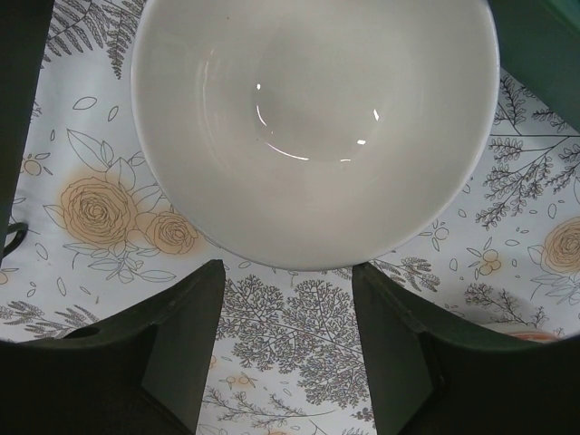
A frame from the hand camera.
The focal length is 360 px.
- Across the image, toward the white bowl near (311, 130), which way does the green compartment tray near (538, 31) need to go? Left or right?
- left
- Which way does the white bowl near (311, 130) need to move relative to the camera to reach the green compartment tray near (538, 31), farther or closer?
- closer
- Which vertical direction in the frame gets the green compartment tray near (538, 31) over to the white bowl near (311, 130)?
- down
